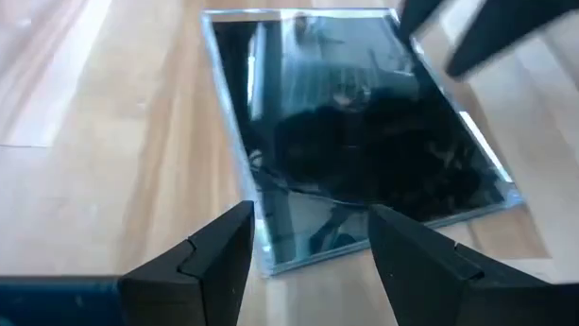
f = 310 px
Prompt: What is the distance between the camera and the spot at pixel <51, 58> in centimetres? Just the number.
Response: 14.6

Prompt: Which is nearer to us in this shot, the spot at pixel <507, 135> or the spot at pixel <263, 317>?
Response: spot at pixel <263, 317>

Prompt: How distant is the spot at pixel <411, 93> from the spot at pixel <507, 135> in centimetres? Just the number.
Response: 6.1

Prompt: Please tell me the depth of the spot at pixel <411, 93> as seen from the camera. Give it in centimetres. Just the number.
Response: 17.7

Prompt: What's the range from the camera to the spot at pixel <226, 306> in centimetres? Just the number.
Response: 7.4

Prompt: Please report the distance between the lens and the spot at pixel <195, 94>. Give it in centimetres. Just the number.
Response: 15.1

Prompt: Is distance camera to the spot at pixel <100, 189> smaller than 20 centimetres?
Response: yes

